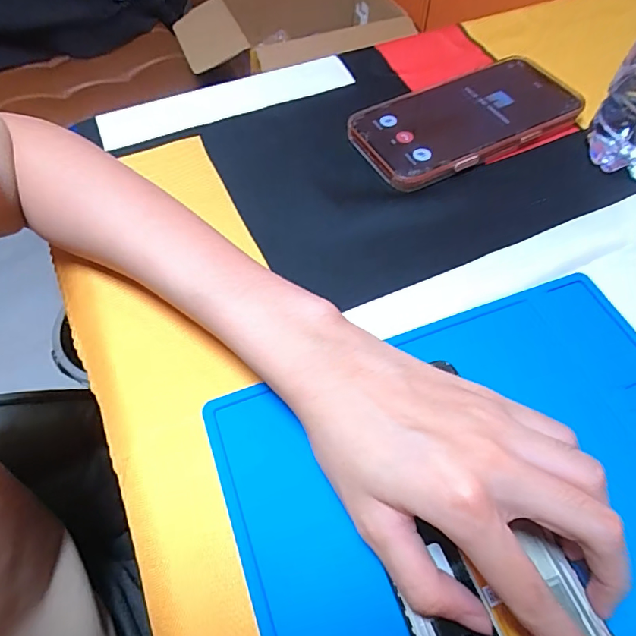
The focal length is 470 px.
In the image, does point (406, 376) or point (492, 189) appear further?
point (492, 189)

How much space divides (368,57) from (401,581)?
399mm

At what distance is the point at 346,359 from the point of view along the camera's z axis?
0.200 metres

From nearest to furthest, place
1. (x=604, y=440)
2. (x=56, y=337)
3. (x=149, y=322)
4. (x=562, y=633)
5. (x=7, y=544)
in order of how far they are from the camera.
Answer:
(x=562, y=633) → (x=604, y=440) → (x=149, y=322) → (x=7, y=544) → (x=56, y=337)

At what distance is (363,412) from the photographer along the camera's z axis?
18.8 centimetres

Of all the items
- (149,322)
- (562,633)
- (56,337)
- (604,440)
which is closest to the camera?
(562,633)

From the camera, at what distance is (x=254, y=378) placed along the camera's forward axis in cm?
24.0

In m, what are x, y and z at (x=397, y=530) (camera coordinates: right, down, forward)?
(0.030, 0.081, 0.178)

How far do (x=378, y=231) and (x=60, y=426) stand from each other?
1.139 ft

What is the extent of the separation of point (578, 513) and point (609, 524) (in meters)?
0.011

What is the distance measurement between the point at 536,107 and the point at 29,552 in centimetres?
47.9

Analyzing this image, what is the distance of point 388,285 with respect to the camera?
274 millimetres

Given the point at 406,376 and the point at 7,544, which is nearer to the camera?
the point at 406,376

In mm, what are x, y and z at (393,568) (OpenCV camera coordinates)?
(28, 94, 177)

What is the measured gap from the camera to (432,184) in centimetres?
32.0

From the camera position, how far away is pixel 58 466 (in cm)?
43.5

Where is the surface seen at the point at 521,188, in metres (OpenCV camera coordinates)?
(0.140, -0.089, 0.322)

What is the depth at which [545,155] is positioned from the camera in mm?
343

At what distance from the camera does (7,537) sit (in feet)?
0.999

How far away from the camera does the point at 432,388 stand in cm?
19.3

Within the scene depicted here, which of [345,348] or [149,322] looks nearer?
[345,348]

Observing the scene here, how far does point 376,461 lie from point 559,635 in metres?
0.083

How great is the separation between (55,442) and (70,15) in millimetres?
975
